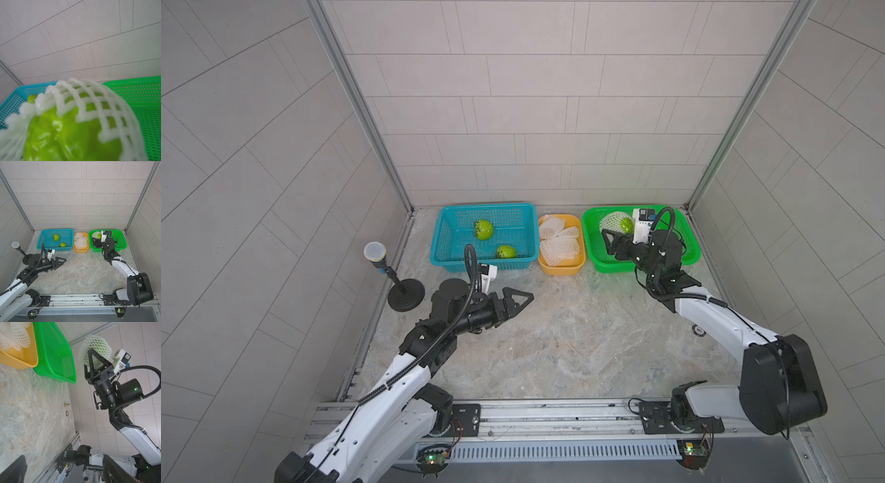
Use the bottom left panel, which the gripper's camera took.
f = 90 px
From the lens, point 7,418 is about 225 mm away.
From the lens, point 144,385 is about 675 mm away.
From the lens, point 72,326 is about 647 mm away.
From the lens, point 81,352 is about 322 mm away.
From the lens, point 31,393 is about 331 mm away.
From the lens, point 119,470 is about 74 mm away.
